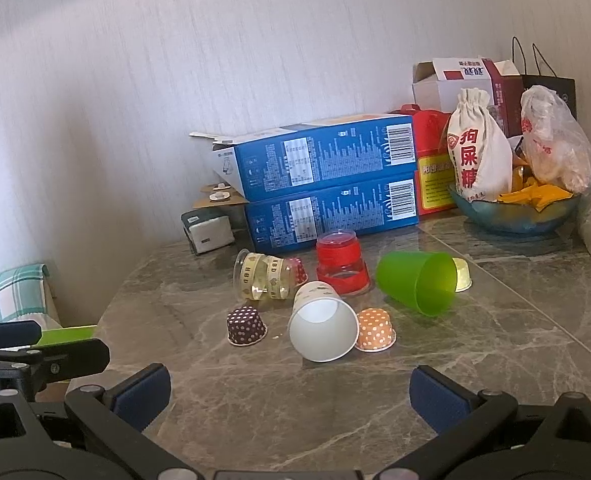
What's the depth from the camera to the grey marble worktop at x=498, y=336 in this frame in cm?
34.6 cm.
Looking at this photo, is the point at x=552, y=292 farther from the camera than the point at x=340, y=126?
Nope.
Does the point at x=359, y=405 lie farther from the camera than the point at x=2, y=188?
Nope.
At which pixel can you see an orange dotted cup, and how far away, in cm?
x=376, y=330, 36.9 cm
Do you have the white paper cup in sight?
Yep.
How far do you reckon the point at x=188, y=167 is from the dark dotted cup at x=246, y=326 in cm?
53.6 cm.
